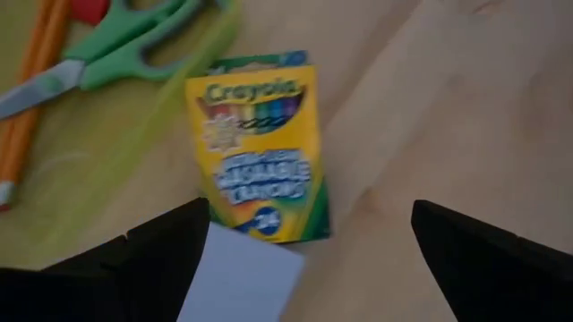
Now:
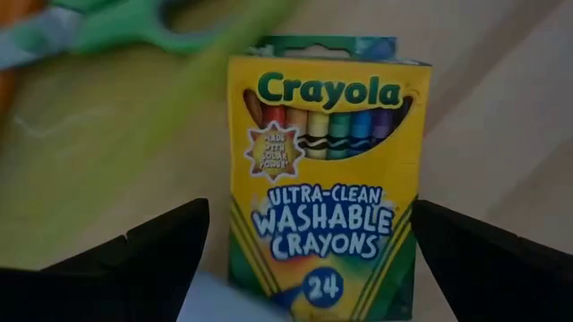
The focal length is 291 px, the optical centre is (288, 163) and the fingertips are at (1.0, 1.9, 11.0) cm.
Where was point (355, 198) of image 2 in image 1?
[282, 157]
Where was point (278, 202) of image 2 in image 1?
[230, 166]
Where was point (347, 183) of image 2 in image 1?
[274, 148]
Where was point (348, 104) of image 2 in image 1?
[264, 96]
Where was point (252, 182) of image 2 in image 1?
[211, 155]
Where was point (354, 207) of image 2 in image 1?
[282, 163]
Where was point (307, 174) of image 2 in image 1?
[246, 145]
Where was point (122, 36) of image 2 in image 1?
[115, 73]
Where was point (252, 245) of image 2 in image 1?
[216, 197]
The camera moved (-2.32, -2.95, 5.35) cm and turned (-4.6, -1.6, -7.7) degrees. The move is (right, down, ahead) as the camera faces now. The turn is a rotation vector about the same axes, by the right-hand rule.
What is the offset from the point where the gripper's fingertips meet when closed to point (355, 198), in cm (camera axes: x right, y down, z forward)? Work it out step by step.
In image 1: (282, 157)
Lens distortion: small
Without the rotation = (282, 157) rotated by (4.6, 1.6, 7.7) degrees = (293, 133)
Disparity in y = 133 − 198 = -65 px
Pixels from centre = 133 − 163 = -30 px
Depth = (focal length × move down − pixels from centre × move ahead) / disparity = (291 × (-2.95) − (-30) × 5.35) / (-65) = (-858.45 − (-160.5)) / (-65) = -697.95 / (-65) = 10.7 cm
Right of the camera = (x − centre x) × depth / focal length = (355 − 288) × 10.7 / 291 = 2.5 cm
Down from the camera = (y − centre y) × depth / focal length = (198 − 163) × 10.7 / 291 = 1.3 cm
From the fingertips = (right, down, depth) − fingertips = (2.5, 1.3, 10.7) − (1.0, 1.9, 11.0) = (1.5, -0.6, -0.3) cm
Between the fingers? yes
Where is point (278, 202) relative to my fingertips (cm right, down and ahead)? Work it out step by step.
In image 1: (230, 166)
Lens distortion: small
Without the rotation = (230, 166) rotated by (4.6, 1.6, 7.7) degrees = (240, 135)
Disparity in y = 135 − 202 = -67 px
Pixels from centre = 135 − 163 = -28 px
Depth = (focal length × move down − pixels from centre × move ahead) / disparity = (291 × (-2.95) − (-28) × 5.35) / (-67) = (-858.45 − (-149.8)) / (-67) = -708.65 / (-67) = 10.6 cm
Right of the camera = (x − centre x) × depth / focal length = (278 − 288) × 10.6 / 291 = -0.4 cm
Down from the camera = (y − centre y) × depth / focal length = (202 − 163) × 10.6 / 291 = 1.4 cm
From the fingertips = (right, down, depth) − fingertips = (-0.4, 1.4, 10.6) − (1.0, 1.9, 11.0) = (-1.4, -0.5, -0.4) cm
Between the fingers? yes
